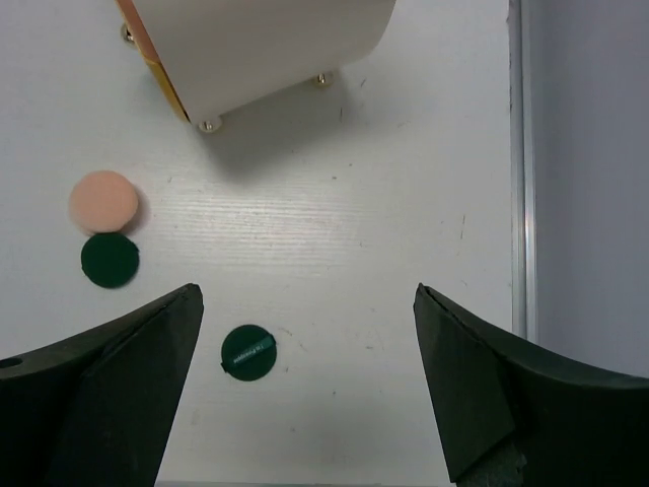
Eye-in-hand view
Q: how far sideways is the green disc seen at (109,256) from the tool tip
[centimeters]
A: left by 20.1
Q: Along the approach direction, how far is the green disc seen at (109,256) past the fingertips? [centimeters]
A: 15.0
